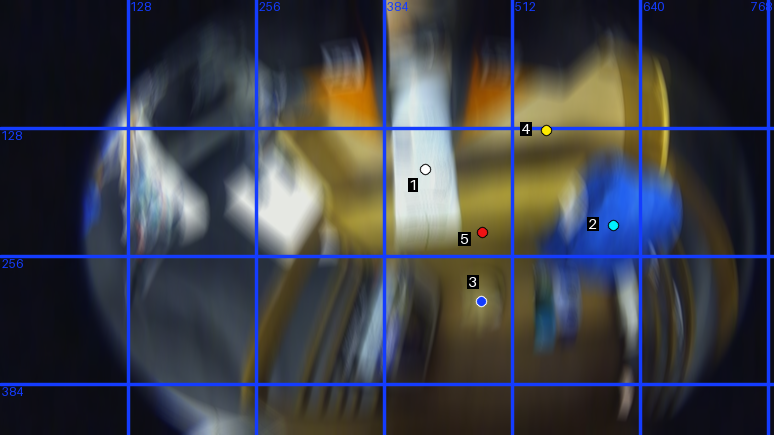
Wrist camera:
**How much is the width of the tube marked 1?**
~1.4 in.

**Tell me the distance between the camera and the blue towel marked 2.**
~7.7 in.

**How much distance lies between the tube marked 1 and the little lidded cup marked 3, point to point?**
~15.7 in.

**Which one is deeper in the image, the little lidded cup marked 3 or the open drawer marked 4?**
The little lidded cup.

